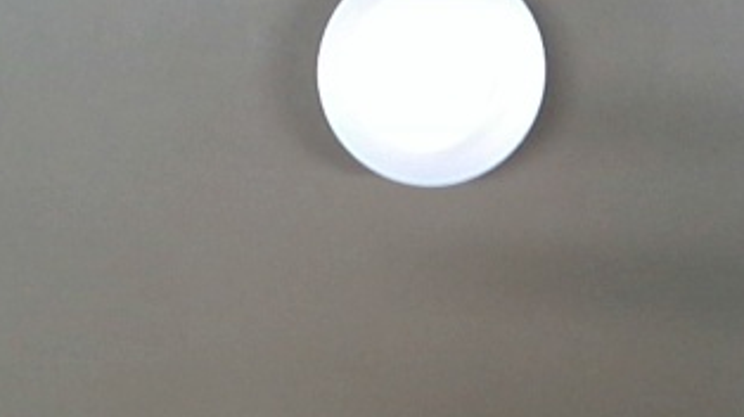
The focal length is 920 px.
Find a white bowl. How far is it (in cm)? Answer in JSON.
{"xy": [432, 67], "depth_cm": 52.1}
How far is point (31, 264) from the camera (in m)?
0.56
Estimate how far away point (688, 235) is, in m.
0.54
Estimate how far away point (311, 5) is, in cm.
52.5
